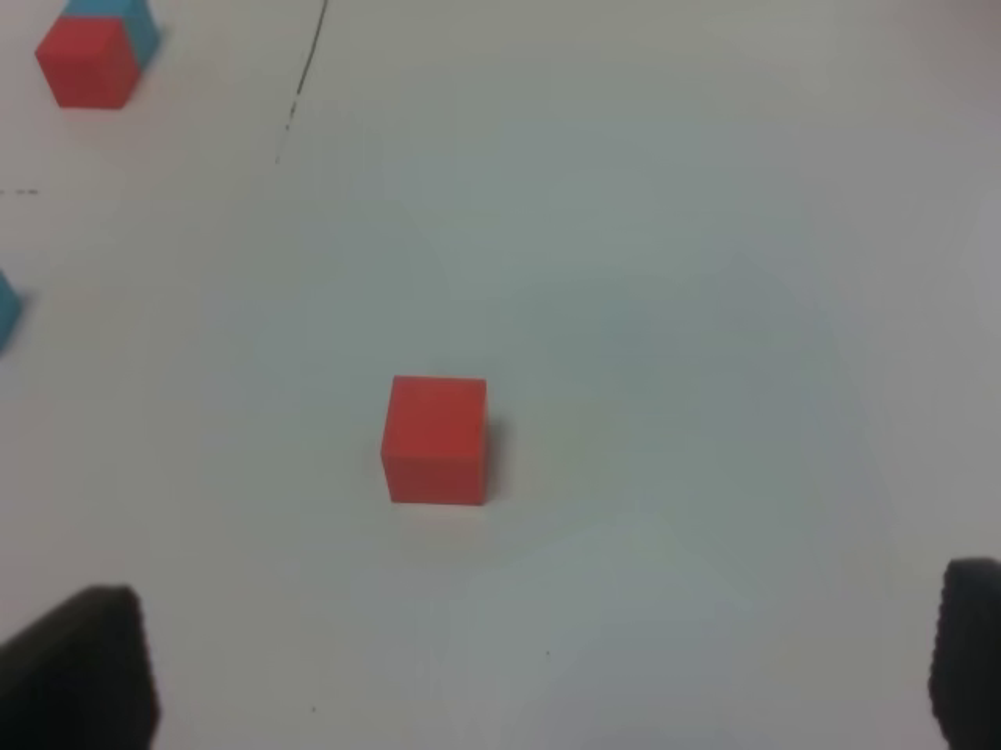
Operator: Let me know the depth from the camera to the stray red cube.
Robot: 38.5 centimetres
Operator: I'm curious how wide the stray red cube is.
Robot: 4.3 centimetres
